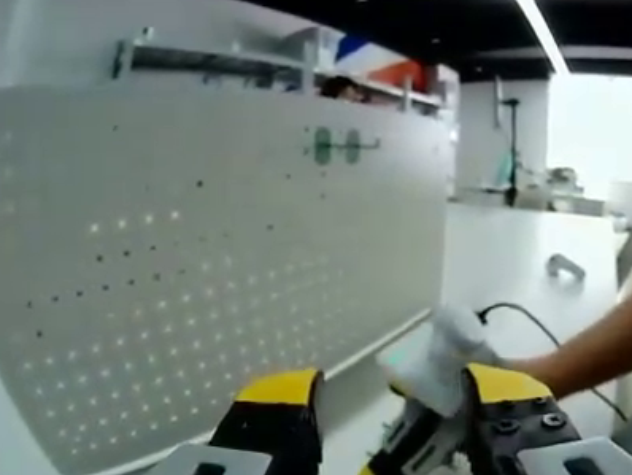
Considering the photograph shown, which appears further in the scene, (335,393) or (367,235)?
(367,235)

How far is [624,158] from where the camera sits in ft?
10.859

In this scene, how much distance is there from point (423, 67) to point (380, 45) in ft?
3.179

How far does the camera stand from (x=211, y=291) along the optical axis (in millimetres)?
323

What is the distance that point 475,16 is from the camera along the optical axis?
2950 mm

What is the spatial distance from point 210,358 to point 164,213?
15.4 cm

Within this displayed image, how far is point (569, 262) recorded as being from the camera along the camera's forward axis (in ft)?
2.365

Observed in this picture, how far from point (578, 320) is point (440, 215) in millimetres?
360

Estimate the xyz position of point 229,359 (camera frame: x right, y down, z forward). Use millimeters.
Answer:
(-99, 132, 346)

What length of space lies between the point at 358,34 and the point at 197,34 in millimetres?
1980

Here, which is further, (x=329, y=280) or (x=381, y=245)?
(x=381, y=245)

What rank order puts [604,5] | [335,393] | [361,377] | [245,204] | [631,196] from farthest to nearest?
[631,196] > [604,5] > [361,377] > [335,393] > [245,204]

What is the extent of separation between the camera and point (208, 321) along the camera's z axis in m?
0.325

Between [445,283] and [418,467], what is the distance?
61.4 cm

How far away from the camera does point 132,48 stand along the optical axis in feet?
5.316

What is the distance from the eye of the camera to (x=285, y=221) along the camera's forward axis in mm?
370

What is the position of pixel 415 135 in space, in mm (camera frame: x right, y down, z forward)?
(155, -162, 503)

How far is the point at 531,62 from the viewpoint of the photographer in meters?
3.912

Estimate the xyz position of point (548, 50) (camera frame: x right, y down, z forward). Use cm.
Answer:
(281.7, -237.3, 300.4)

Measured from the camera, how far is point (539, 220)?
1.434 m

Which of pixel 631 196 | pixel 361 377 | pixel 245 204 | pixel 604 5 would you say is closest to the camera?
pixel 245 204

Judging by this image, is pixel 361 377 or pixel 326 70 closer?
pixel 361 377

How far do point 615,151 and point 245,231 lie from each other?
551.7 centimetres
